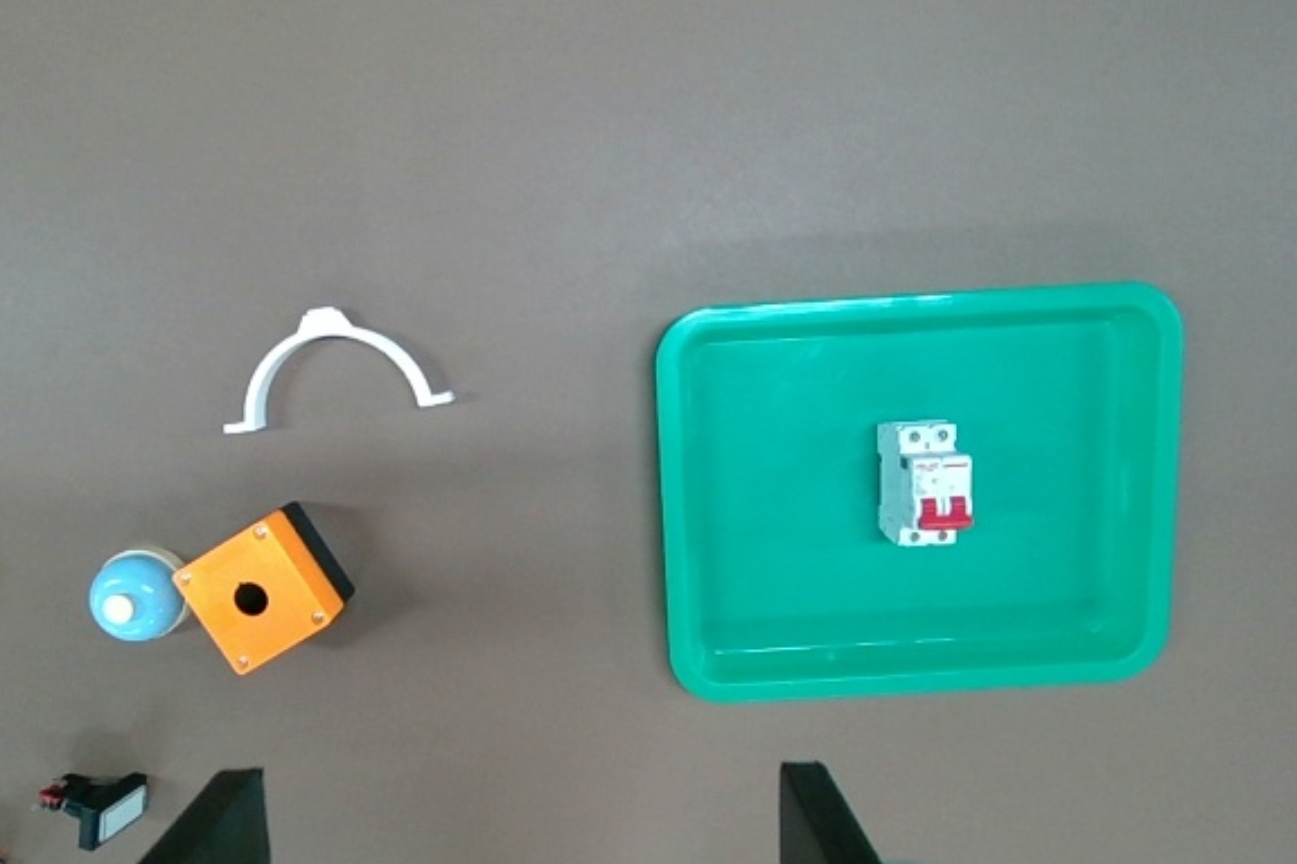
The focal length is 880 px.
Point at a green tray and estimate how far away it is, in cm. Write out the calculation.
Position in the image: (792, 601)
Edge pixels: (665, 508), (1176, 477)
Apparent size = sqrt((1176 - 665)^2 + (508 - 477)^2) = 512 px
Real size: about 32.7 cm
Depth = focal length * real size / apparent size = 880 * 32.7 / 512 = 56.2 cm
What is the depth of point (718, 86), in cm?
54.5
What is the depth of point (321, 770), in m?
0.628
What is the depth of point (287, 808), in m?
0.634
